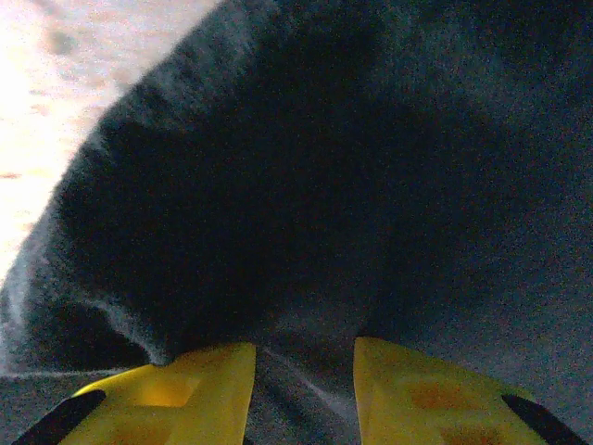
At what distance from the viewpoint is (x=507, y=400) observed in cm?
6.0

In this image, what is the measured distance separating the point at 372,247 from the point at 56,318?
0.225 feet

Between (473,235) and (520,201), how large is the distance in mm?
13

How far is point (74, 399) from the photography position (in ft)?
0.199

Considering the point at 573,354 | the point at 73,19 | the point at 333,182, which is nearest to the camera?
the point at 73,19

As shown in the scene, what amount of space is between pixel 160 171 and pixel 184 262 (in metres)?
0.020

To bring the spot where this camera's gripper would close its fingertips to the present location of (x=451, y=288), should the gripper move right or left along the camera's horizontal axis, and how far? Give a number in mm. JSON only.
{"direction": "right", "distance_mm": 39}

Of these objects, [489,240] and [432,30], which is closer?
[432,30]

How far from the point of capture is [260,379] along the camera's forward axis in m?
0.101

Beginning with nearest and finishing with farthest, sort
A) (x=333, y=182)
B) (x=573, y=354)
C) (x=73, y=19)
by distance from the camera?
(x=73, y=19) → (x=333, y=182) → (x=573, y=354)

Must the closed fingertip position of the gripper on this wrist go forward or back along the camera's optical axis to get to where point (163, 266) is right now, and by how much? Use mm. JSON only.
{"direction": "back", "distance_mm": 19}

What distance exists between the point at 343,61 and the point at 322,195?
0.082ft

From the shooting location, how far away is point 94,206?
0.216 ft

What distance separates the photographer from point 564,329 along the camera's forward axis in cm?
11.1

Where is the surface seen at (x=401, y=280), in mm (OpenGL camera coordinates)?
(26, -14, -89)

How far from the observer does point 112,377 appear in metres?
0.067

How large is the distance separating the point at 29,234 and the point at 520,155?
99 mm

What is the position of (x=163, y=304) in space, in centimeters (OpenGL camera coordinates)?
(-2.9, -1.8, -7.8)

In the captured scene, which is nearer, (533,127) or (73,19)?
(73,19)

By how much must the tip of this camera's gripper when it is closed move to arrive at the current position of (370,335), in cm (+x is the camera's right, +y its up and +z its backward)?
(1.9, 0.4, -0.4)

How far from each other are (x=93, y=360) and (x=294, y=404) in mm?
61

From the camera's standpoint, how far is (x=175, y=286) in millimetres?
77

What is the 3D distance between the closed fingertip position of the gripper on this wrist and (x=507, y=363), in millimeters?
72

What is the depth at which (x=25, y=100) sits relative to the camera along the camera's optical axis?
0.055 metres

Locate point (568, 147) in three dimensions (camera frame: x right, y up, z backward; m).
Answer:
(0.059, 0.016, -0.077)

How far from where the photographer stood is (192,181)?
67mm

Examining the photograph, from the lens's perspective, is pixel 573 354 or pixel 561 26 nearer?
pixel 561 26
